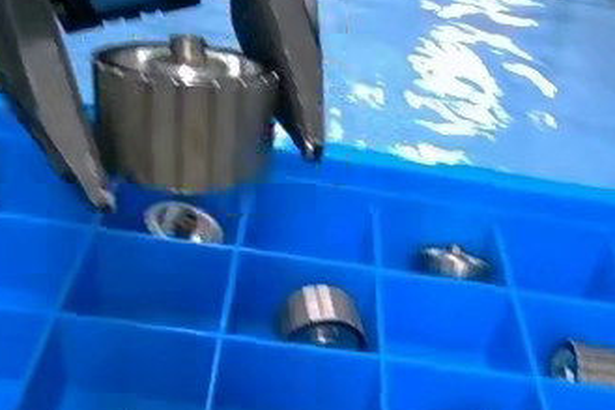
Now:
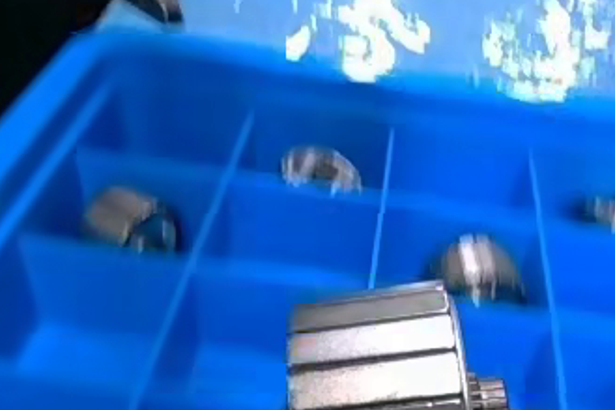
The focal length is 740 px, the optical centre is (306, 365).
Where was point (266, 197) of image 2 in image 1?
[130, 250]
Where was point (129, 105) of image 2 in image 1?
[2, 163]
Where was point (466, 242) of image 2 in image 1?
[309, 291]
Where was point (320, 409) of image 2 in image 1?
moved
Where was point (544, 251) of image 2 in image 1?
[379, 297]
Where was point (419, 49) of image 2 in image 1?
hidden
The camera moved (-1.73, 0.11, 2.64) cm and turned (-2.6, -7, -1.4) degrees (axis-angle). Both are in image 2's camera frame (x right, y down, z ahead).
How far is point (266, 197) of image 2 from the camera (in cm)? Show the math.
In image 1: (130, 250)
Lens distortion: small
Without the rotation = (130, 250) rotated by (2.6, 7, 1.4) degrees = (225, 215)
Disparity in x = 225 - 266 = -41 px
Pixels from centre = 225 - 306 = -81 px
Depth = (focal length · move right - pixels from centre · move ahead) / disparity = (740 · (-1.73) - (-81) · 2.64) / (-41) = (-1280.2 - (-213.84)) / (-41) = -1066.36 / (-41) = 26.0 cm
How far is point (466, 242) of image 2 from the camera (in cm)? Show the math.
In image 1: (309, 291)
Lens distortion: small
Without the rotation = (309, 291) rotated by (2.6, 7, 1.4) degrees = (402, 257)
Disparity in x = 402 - 466 = -64 px
Pixels from centre = 402 - 306 = 96 px
Depth = (focal length · move right - pixels from centre · move ahead) / disparity = (740 · (-1.73) - 96 · 2.64) / (-64) = (-1280.2 - 253.44) / (-64) = -1533.64 / (-64) = 24.0 cm
